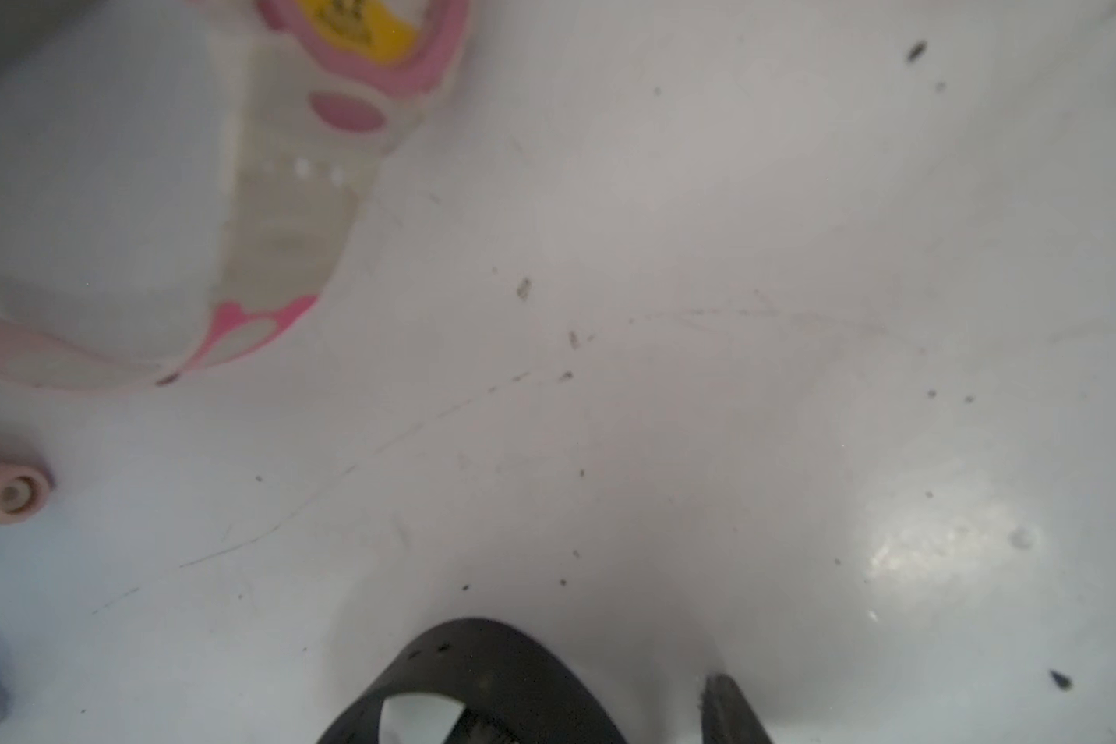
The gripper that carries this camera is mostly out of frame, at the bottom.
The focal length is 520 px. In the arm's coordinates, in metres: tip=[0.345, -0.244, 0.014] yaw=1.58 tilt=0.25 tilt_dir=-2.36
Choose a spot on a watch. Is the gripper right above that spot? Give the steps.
Watch: at (479, 654)
Going straight down, the gripper lands at: (625, 696)
Error right in the picture ≈ -0.025 m
Error up in the picture ≈ 0.010 m
Picture right, in the arm's axes = (cos(yaw), sin(yaw)) = (cos(1.58), sin(1.58)) = (-0.009, 1.000)
Picture up, in the arm's axes = (-sin(yaw), cos(yaw)) = (-1.000, -0.009)
Move = error right · picture right + error up · picture up = -0.025 · (-0.009, 1.000) + 0.010 · (-1.000, -0.009) = (-0.010, -0.025) m
Goal = tip + move = (0.345, -0.244) + (-0.010, -0.025) = (0.335, -0.269) m
Distance to move = √((-0.010)² + (-0.025)²) = 0.027 m
Lined up (within 0.02 m)? 0.027 ≥ 0.02, so no
